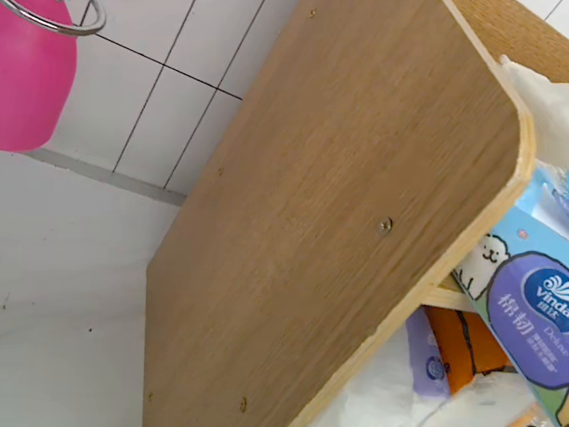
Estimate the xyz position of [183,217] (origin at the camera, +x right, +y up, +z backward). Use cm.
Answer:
(-8.4, -0.1, -51.1)

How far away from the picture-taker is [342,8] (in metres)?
0.331

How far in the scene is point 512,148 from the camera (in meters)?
0.185

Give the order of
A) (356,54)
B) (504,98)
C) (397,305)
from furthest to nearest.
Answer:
(356,54) → (397,305) → (504,98)

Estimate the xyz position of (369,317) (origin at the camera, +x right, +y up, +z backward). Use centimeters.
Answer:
(4.1, -4.3, -24.2)

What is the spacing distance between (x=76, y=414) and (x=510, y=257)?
14.89 inches

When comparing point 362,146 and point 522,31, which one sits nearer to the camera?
point 362,146

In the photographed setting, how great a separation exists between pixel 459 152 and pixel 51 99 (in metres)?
0.320

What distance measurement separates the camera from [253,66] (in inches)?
23.02

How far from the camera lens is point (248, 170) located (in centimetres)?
40.3

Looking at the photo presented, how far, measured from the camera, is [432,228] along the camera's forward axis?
0.705 ft

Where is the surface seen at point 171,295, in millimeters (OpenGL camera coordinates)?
(-90, -63, -492)

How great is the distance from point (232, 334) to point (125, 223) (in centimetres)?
28.6

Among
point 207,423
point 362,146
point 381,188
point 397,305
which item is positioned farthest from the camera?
point 207,423

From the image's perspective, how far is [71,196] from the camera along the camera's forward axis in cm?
60.3

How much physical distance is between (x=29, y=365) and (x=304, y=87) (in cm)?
30.5

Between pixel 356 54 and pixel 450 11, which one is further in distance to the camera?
pixel 356 54

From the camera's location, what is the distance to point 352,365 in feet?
0.839

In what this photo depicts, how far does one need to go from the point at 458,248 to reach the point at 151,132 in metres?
0.489

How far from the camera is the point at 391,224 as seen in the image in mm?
240

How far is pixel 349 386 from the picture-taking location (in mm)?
278

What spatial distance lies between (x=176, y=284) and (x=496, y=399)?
0.274 metres

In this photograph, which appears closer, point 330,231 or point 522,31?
point 330,231
